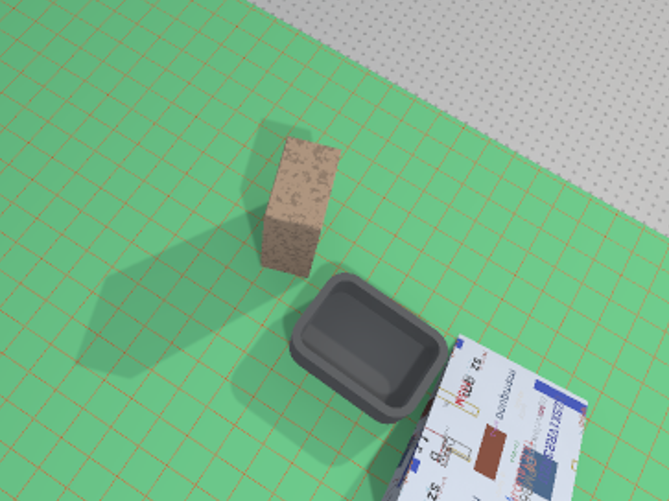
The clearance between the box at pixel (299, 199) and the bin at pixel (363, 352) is 17 millimetres.
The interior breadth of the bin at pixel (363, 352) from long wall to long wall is 59 millimetres.
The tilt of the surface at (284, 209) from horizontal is 1°.
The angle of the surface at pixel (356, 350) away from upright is 90°.
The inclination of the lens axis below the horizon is 67°.
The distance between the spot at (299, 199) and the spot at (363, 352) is 130 millimetres.
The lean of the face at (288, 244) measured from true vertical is 0°.
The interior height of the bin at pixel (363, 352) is 26 millimetres.
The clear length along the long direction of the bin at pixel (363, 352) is 88 millimetres.
